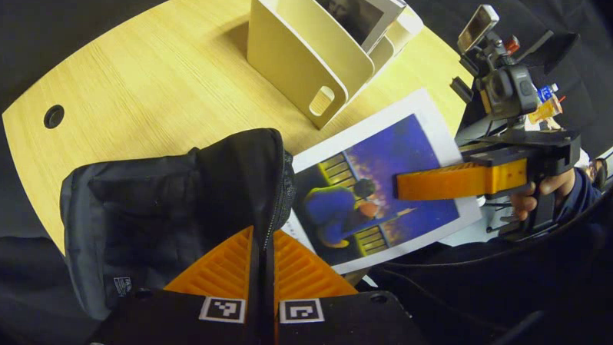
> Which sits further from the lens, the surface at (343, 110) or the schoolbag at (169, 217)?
The surface at (343, 110) is the farther one.
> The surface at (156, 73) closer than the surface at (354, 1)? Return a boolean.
False
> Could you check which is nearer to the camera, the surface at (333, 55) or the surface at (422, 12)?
the surface at (333, 55)
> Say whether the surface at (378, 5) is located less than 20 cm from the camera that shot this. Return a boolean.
False
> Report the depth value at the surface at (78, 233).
22.4 cm from the camera.
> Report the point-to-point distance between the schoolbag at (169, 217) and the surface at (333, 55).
They're about 39.6 cm apart.
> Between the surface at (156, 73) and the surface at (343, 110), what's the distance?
I get 38.4 cm.
